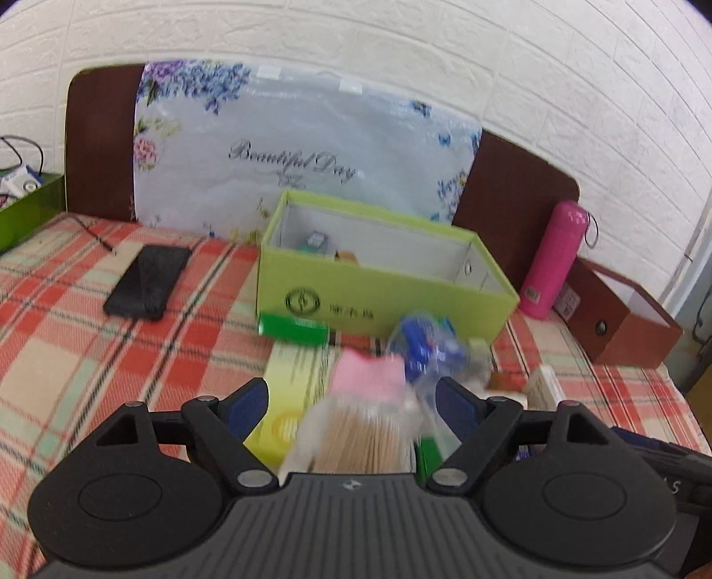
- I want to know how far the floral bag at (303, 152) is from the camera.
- 40.1 cm
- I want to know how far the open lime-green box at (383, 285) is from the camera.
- 31.5 cm
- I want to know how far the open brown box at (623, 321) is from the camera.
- 37.3 cm
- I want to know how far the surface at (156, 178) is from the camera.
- 40.4 cm
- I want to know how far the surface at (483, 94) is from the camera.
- 37.4 cm
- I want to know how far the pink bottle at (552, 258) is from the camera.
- 44.6 cm
